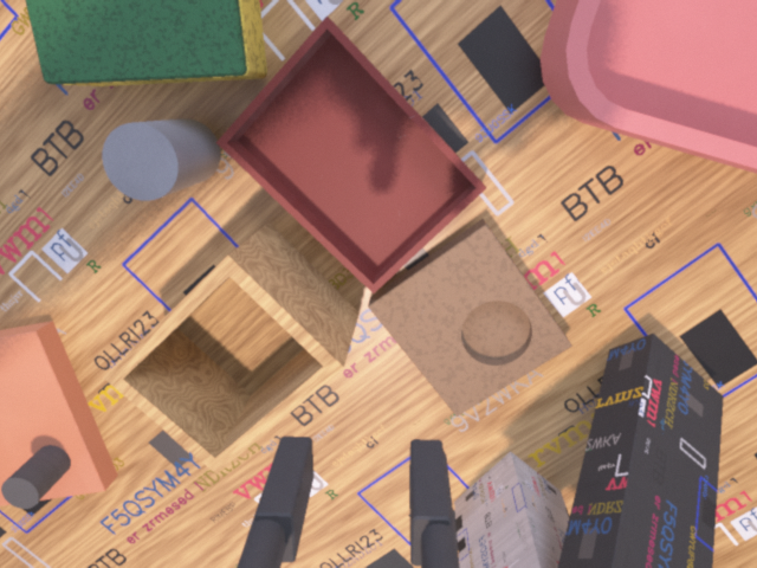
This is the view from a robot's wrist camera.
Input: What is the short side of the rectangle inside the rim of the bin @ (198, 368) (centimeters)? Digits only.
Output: 5.6
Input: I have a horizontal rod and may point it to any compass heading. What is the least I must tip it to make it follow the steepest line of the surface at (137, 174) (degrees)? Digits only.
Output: 0
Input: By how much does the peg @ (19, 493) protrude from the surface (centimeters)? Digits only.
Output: 2.9
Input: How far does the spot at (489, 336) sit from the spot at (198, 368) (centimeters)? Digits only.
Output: 15.6
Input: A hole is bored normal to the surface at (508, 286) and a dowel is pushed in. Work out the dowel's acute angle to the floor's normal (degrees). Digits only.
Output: 0
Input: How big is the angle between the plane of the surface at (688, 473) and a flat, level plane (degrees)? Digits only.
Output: 54
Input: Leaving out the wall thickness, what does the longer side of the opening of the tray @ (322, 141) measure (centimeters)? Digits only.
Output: 9.6
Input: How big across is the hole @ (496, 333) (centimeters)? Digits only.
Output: 3.7
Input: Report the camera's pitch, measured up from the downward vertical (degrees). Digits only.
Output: 19
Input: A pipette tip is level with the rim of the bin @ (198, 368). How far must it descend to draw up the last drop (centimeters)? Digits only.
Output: 5.8
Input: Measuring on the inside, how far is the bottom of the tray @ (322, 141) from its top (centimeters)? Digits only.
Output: 1.6
